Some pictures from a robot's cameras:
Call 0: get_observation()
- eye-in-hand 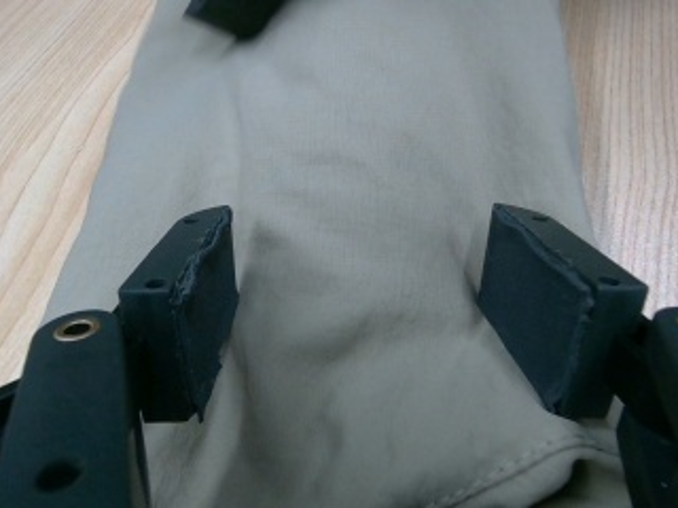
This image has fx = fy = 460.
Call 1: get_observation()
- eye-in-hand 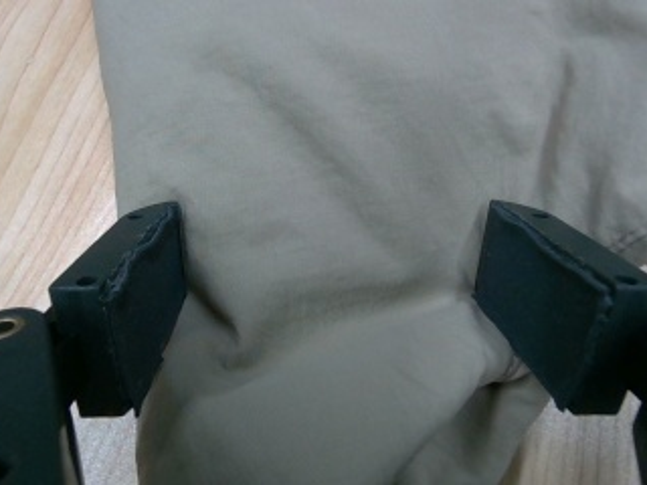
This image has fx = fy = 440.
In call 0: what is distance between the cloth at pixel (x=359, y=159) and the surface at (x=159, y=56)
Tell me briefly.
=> Around 0.116 metres.
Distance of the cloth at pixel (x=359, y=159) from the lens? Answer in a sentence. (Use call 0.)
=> Its depth is about 0.145 metres.
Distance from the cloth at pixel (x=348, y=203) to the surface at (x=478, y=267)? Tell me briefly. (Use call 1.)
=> Just about 0.034 metres.
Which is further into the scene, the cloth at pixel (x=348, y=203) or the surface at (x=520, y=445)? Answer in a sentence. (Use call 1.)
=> The cloth at pixel (x=348, y=203) is more distant.
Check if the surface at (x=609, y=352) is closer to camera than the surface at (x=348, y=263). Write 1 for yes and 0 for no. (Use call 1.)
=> 1
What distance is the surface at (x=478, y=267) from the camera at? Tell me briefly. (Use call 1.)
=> Maybe 0.102 metres.
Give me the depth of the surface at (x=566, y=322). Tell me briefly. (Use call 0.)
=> Around 0.080 metres.
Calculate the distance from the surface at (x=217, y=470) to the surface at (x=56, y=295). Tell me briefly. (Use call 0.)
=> Approximately 0.079 metres.
